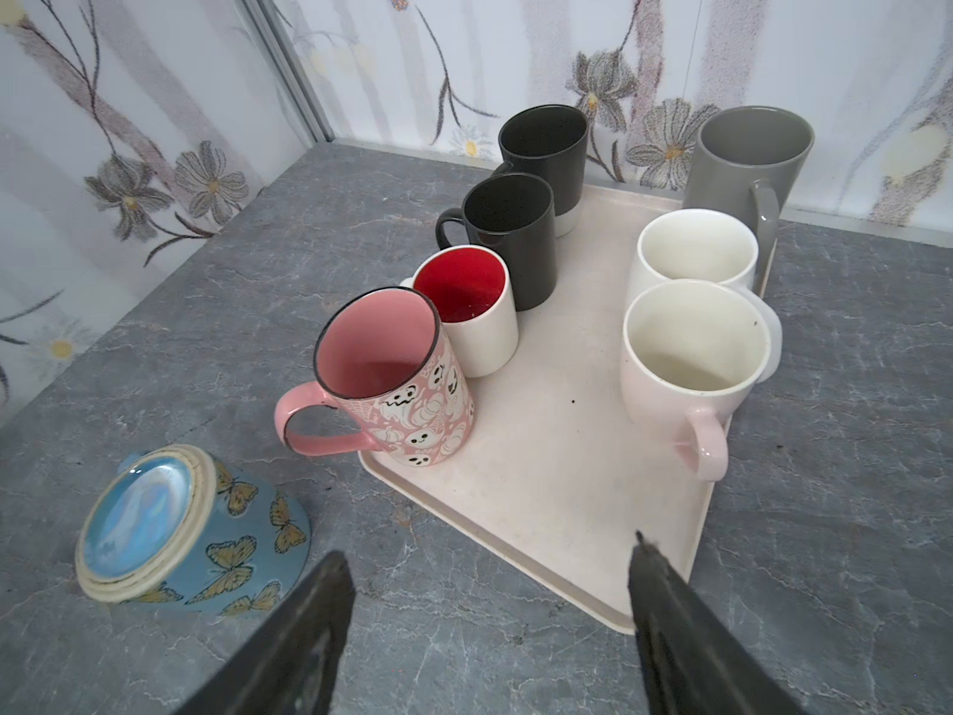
Q1. In the photo, does the white mug at [461, 276] lie right or left of the blue butterfly mug at [191, 540]?
[1] left
[2] right
A1. 2

Q2. Tell me whether the blue butterfly mug at [191, 540] needs to go down or up in the image to reach the white mug at [461, 276].
[1] down
[2] up
A2. 2

Q3. i need to know: does the white mug at [461, 276] go farther from the camera or closer to the camera when it's moved to the blue butterfly mug at [191, 540]?
[1] closer
[2] farther
A3. 1

